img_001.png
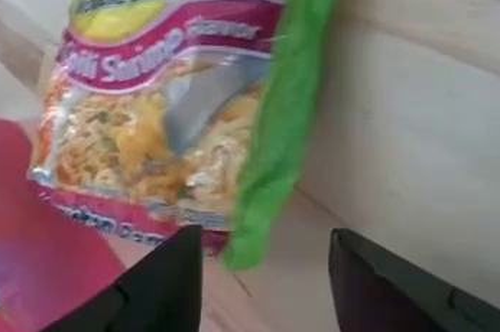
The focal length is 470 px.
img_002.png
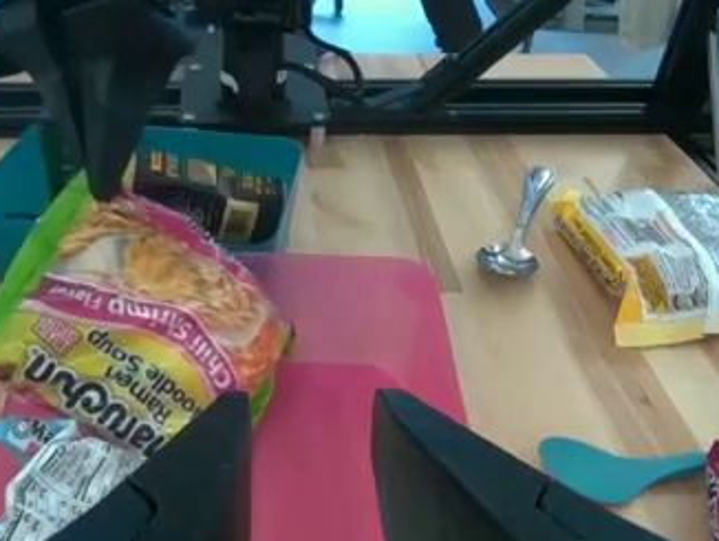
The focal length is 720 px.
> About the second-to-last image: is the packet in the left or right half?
Left
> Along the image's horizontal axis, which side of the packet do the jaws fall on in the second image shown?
Left
